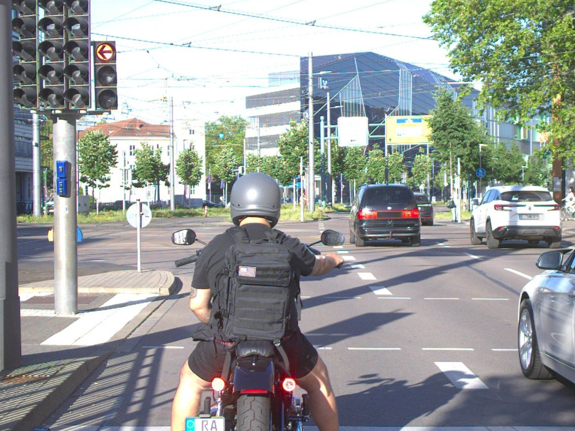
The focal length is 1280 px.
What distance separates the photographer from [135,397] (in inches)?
371

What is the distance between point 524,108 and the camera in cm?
7035

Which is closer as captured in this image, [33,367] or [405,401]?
[405,401]

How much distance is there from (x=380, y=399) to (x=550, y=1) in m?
55.7

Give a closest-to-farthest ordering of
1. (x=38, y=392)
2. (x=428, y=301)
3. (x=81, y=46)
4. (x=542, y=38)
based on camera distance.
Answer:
(x=38, y=392)
(x=81, y=46)
(x=428, y=301)
(x=542, y=38)

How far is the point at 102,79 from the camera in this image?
14760mm

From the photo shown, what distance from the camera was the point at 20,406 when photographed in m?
8.27

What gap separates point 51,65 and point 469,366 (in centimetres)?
656

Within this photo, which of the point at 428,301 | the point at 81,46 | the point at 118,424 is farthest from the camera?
the point at 428,301

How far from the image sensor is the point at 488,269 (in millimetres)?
24143

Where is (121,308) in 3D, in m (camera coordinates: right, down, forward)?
(-2.08, 1.17, 16.00)

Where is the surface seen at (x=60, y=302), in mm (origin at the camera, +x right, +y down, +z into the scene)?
(-3000, 1138, 16855)

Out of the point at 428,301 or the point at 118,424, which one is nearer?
the point at 118,424

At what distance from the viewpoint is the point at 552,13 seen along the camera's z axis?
61632mm

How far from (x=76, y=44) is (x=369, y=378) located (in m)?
6.30

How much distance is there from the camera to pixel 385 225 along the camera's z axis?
109 ft

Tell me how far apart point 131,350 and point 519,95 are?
59.6m

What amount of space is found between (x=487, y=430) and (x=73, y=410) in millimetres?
2860

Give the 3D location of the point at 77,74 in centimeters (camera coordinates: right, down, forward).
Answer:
(-243, -162, 1476)

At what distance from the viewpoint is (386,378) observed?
10.4 metres

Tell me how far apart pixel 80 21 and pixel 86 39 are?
35 centimetres

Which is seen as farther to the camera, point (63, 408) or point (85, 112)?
point (85, 112)

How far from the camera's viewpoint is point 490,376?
10.6 metres
